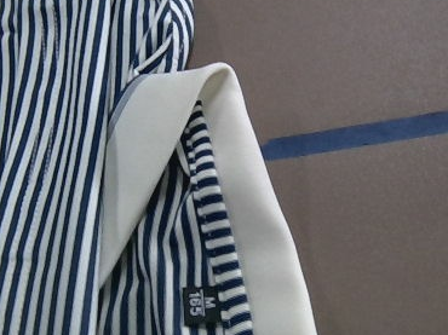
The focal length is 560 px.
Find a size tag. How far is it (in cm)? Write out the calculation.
Position in the image: (201, 299)
Edge pixels: (200, 286), (202, 323)
Apparent size = √((202 − 200)² + (323 − 286)²) = 37 px
Physical size ≈ 1.3 cm
Distance from the camera = focal length × physical size / apparent size = 560 × 1.3 / 37 = 19.7 cm
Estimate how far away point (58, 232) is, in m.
0.212
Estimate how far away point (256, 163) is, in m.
0.211
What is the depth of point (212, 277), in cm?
20.5
